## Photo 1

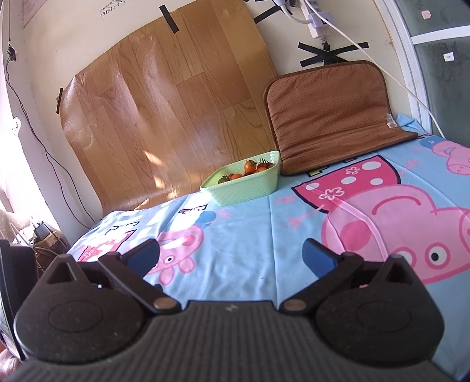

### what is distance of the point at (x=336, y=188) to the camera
About 34.2 cm

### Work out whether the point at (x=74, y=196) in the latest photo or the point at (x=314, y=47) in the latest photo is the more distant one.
The point at (x=74, y=196) in the latest photo

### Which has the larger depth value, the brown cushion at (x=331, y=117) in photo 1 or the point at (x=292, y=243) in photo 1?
The brown cushion at (x=331, y=117) in photo 1

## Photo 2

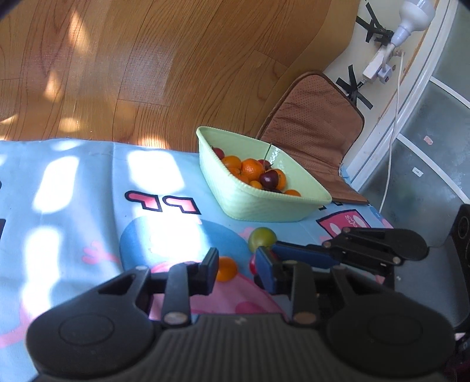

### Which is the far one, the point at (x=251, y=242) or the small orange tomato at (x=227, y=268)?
The point at (x=251, y=242)

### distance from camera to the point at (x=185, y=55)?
About 26.2 cm

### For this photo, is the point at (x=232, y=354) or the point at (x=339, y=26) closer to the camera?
The point at (x=232, y=354)

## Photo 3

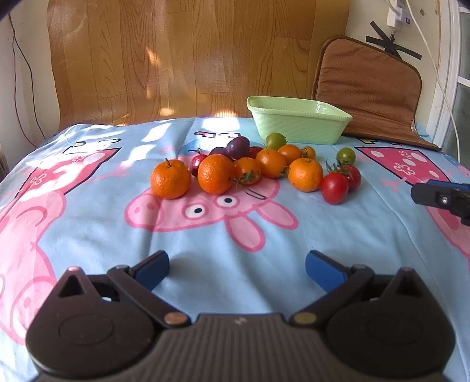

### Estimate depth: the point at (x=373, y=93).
About 45.2 cm

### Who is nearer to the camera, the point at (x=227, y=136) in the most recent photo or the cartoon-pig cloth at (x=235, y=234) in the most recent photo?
The cartoon-pig cloth at (x=235, y=234) in the most recent photo

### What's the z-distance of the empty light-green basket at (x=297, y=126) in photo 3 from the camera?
About 31.0 cm

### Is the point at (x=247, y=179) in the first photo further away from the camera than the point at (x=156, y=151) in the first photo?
No

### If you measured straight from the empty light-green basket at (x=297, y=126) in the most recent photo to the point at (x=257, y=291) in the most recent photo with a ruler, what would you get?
About 25.8 cm

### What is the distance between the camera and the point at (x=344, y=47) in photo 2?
About 32.6 cm

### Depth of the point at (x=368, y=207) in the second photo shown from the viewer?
About 56.2 cm

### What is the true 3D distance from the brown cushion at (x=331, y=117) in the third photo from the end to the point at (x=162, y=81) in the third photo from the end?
About 48.4 cm

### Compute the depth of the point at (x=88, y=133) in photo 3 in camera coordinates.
About 38.8 cm

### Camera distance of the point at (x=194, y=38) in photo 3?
About 37.5 cm

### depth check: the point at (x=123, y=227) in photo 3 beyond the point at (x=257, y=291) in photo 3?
Yes

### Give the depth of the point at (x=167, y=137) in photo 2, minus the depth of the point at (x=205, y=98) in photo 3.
-14.0 cm

